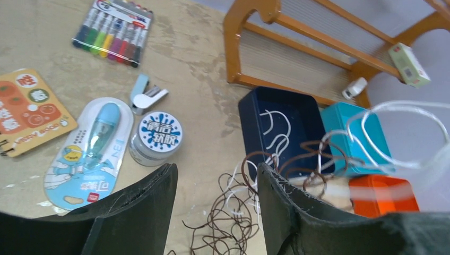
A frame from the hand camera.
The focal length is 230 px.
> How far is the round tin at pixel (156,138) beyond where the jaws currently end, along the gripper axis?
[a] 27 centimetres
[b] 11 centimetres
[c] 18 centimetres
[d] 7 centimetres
b
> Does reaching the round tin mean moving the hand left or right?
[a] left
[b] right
a
